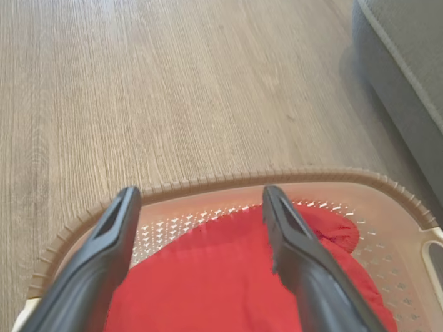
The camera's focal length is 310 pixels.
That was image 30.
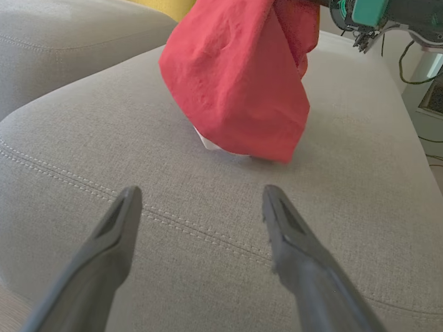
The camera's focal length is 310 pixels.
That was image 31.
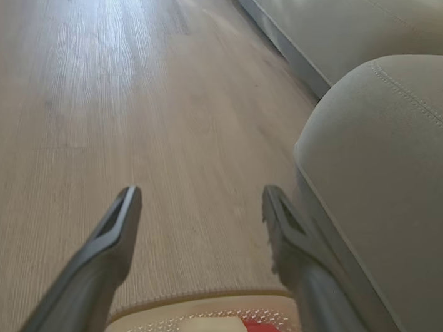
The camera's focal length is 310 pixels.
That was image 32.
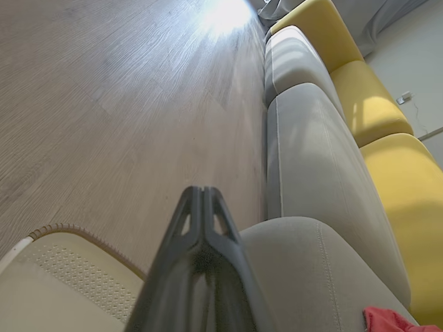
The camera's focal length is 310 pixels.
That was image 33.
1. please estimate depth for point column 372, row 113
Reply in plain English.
From the viewpoint of this photo, point column 372, row 113 is 81.7 inches away.
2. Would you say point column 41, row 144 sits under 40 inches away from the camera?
Yes.
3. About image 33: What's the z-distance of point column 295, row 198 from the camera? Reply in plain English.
Seen from the camera, point column 295, row 198 lies at a depth of 43.6 inches.
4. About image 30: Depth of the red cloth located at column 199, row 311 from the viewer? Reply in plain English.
The red cloth located at column 199, row 311 is at a depth of 8.9 inches.
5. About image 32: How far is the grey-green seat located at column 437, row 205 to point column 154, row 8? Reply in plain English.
The grey-green seat located at column 437, row 205 and point column 154, row 8 sit about 51.3 inches from each other.
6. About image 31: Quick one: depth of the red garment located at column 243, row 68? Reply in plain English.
Along the camera's viewing axis, the red garment located at column 243, row 68 is 10.1 inches out.
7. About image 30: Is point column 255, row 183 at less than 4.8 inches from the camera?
No.
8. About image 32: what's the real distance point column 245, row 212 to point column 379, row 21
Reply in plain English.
Straight-line distance, point column 245, row 212 to point column 379, row 21: 21.9 inches.
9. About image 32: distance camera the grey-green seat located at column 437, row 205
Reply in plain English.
The estimated depth of the grey-green seat located at column 437, row 205 from the camera is 14.3 inches.
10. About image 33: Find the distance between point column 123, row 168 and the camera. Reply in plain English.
The distance from the camera to point column 123, row 168 comes out to 28.9 inches.
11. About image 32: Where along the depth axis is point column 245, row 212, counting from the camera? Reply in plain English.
From where the picture was taken, point column 245, row 212 is about 24.9 inches away.
